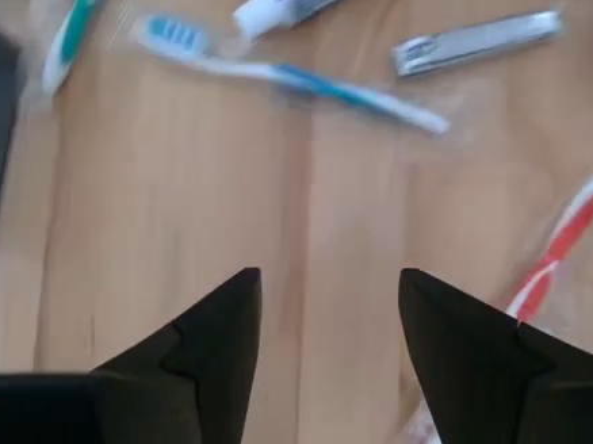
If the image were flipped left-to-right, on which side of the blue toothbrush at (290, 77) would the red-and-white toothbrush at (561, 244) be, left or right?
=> Left.
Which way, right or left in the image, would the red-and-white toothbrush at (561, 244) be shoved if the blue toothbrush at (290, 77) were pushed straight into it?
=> Right.
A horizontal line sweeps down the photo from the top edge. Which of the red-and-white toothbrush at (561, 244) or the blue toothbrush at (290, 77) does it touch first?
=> The blue toothbrush.
